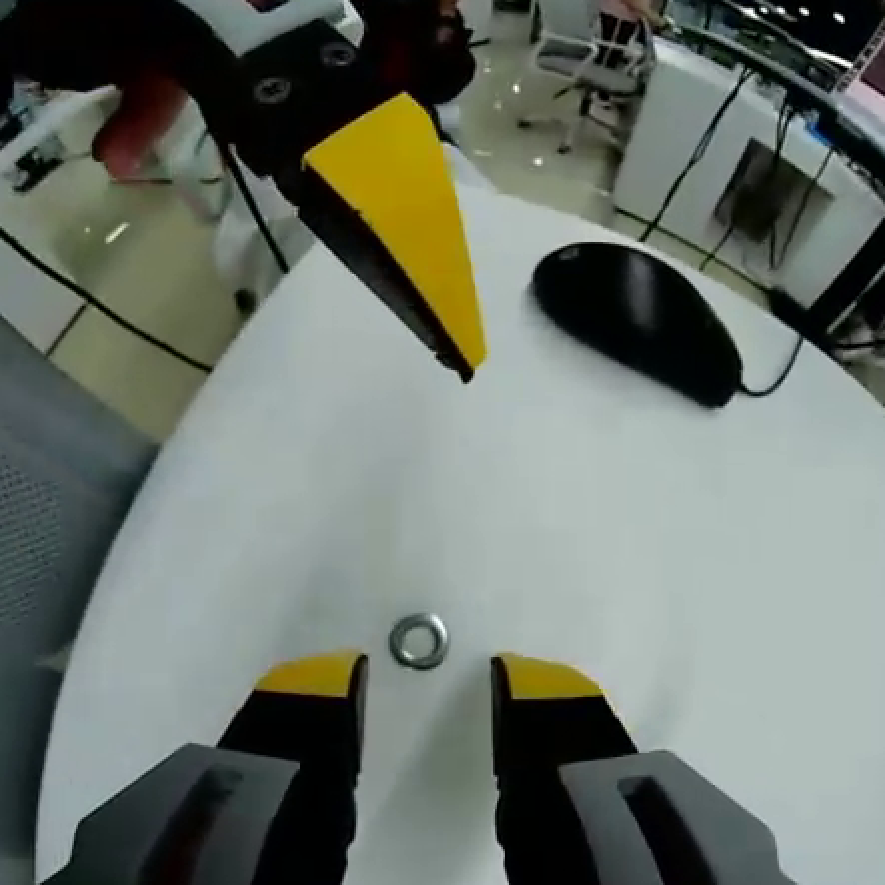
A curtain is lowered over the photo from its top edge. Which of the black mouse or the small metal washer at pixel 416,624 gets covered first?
the black mouse
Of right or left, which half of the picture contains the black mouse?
right
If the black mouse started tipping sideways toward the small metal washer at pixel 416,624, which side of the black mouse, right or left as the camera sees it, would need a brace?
left
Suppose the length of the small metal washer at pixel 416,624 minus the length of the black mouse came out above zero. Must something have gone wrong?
yes
